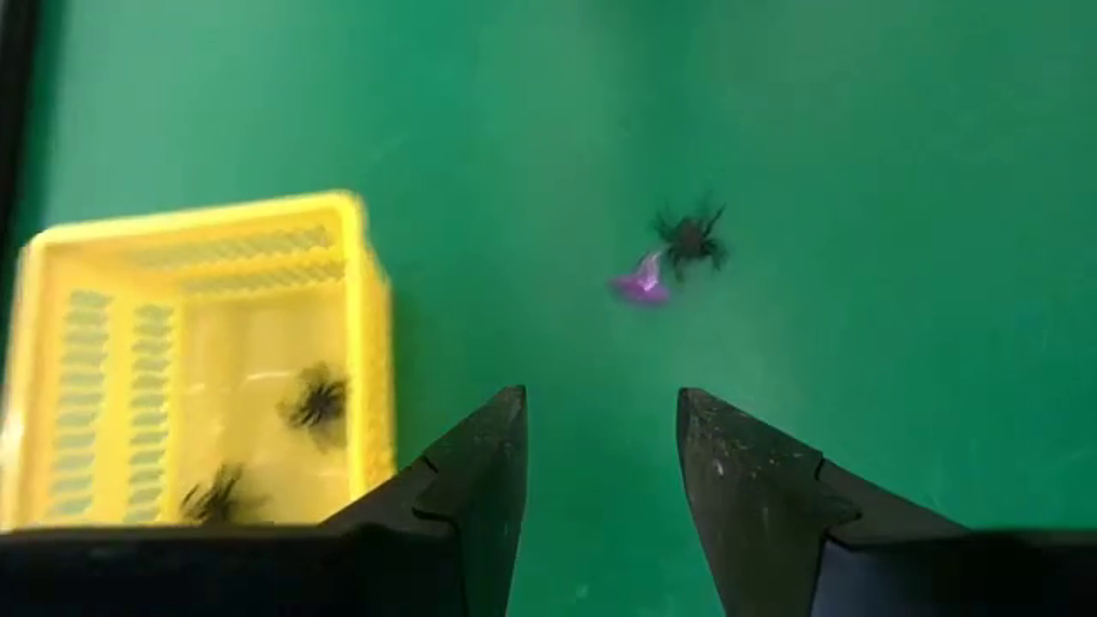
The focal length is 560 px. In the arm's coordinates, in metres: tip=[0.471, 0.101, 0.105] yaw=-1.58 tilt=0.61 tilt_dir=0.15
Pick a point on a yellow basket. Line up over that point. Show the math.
Yellow basket: at (103, 273)
Going straight down, the gripper lands at: (611, 431)
Error right in the picture ≈ -0.180 m
Error up in the picture ≈ 0.054 m
Picture right, in the arm's axes = (cos(yaw), sin(yaw)) = (cos(-1.58), sin(-1.58)) = (-0.009, -1.000)
Picture up, in the arm's axes = (-sin(yaw), cos(yaw)) = (1.000, -0.009)
Move = error right · picture right + error up · picture up = -0.180 · (-0.009, -1.000) + 0.054 · (1.000, -0.009) = (0.056, 0.180) m
Goal = tip + move = (0.471, 0.101) + (0.056, 0.180) = (0.527, 0.281) m
Distance to move = √(0.056² + 0.180²) = 0.189 m
Lined up already (within 0.02 m)? 0.189 ≥ 0.02, so no
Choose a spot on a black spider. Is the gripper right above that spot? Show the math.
Black spider: at (689, 240)
Going straight down, the gripper lands at: (611, 431)
Error right in the picture ≈ 0.032 m
Error up in the picture ≈ 0.073 m
Picture right, in the arm's axes = (cos(yaw), sin(yaw)) = (cos(-1.58), sin(-1.58)) = (-0.009, -1.000)
Picture up, in the arm's axes = (-sin(yaw), cos(yaw)) = (1.000, -0.009)
Move = error right · picture right + error up · picture up = 0.032 · (-0.009, -1.000) + 0.073 · (1.000, -0.009) = (0.073, -0.033) m
Goal = tip + move = (0.471, 0.101) + (0.073, -0.033) = (0.544, 0.068) m
Distance to move = √(0.073² + (-0.033)²) = 0.080 m
Lined up (within 0.02 m)? 0.080 ≥ 0.02, so no
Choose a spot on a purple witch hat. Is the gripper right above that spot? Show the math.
Purple witch hat: at (640, 285)
Going straight down, the gripper lands at: (611, 431)
Error right in the picture ≈ 0.012 m
Error up in the picture ≈ 0.056 m
Picture right, in the arm's axes = (cos(yaw), sin(yaw)) = (cos(-1.58), sin(-1.58)) = (-0.009, -1.000)
Picture up, in the arm's axes = (-sin(yaw), cos(yaw)) = (1.000, -0.009)
Move = error right · picture right + error up · picture up = 0.012 · (-0.009, -1.000) + 0.056 · (1.000, -0.009) = (0.056, -0.013) m
Goal = tip + move = (0.471, 0.101) + (0.056, -0.013) = (0.527, 0.088) m
Distance to move = √(0.056² + (-0.013)²) = 0.057 m
Lined up (within 0.02 m)? 0.057 ≥ 0.02, so no
